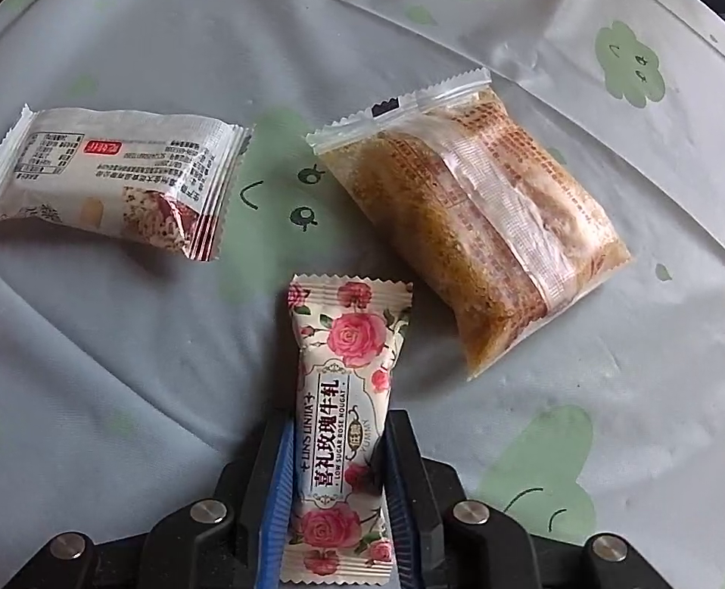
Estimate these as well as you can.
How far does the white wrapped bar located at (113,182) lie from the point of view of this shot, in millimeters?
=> ~115 millimeters
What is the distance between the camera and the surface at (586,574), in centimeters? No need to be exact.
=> ~6 centimeters
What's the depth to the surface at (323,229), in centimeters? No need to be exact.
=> ~14 centimeters
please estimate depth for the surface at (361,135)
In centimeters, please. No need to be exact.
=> ~13 centimeters
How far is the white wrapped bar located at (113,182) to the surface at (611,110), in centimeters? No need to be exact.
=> ~19 centimeters
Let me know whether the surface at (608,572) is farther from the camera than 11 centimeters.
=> No
